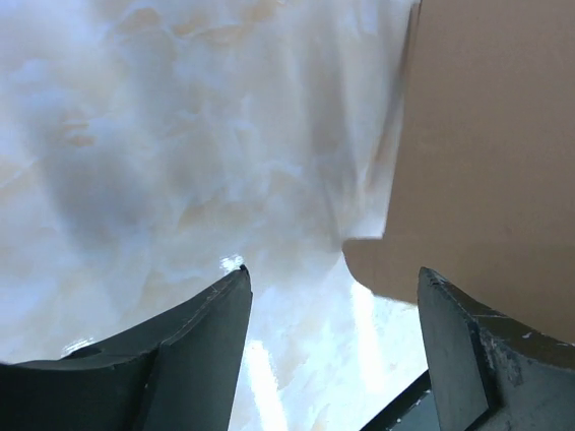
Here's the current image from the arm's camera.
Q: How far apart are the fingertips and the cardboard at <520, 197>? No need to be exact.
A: about 8 cm
